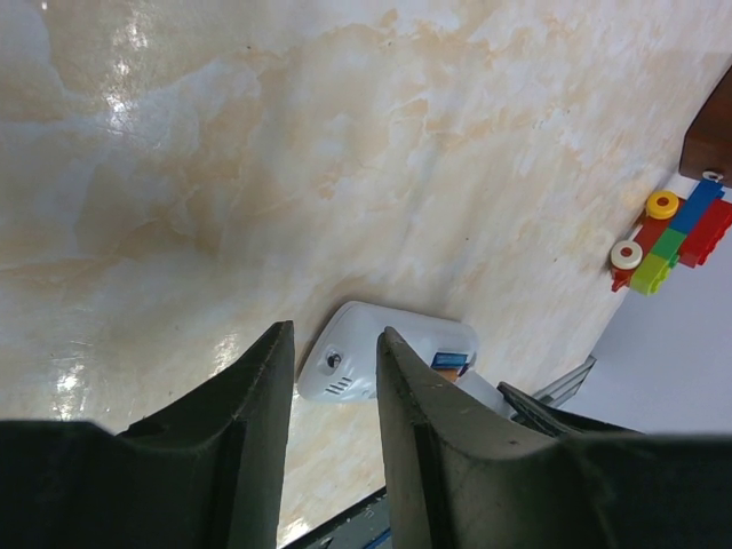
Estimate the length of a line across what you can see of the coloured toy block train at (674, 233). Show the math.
Real span ≈ 13.5 cm
Edges: (634, 289), (713, 179)
Span in the image = √((713 - 634)² + (289 - 179)²) = 135 px
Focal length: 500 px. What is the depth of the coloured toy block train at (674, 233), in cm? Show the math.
Depth = focal length × real span / span in the image = 500 × 13.5 / 135 = 50.0 cm
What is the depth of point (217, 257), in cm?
14.3
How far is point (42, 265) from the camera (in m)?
0.11
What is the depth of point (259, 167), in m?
0.14
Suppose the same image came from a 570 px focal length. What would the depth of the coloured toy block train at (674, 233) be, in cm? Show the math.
Depth = focal length × real span / span in the image = 570 × 13.5 / 135 = 57.0 cm
